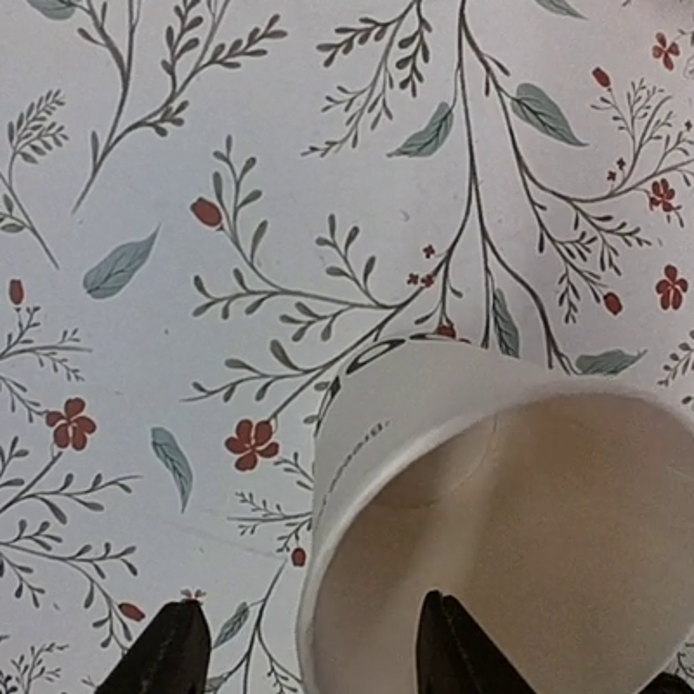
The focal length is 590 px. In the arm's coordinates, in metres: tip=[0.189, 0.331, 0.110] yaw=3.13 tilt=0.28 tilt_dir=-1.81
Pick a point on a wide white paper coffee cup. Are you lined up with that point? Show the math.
Wide white paper coffee cup: pixel (554, 500)
Going straight down, the gripper lands at: (308, 625)
Gap right in the picture: about 0.070 m
Gap up in the picture: about -0.006 m (as if seen from straight overhead; perspective puts the point's pixel above the landing spot)
Picture right, in the arm's axes = (cos(yaw), sin(yaw)) = (cos(3.13), sin(3.13)) = (-1.000, 0.012)
Picture up, in the arm's axes = (-sin(yaw), cos(yaw)) = (-0.012, -1.000)
Move = gap right * picture right + gap up * picture up = 0.070 * (-1.000, 0.012) + (-0.006) * (-0.012, -1.000) = (-0.070, 0.007) m
Target = tip + move = (0.189, 0.331) + (-0.070, 0.007) = (0.119, 0.338) m
Distance to move = sqrt((-0.070)^2 + 0.007^2) = 0.070 m
Lined up (within 0.02 m)? 0.070 >= 0.02, so no
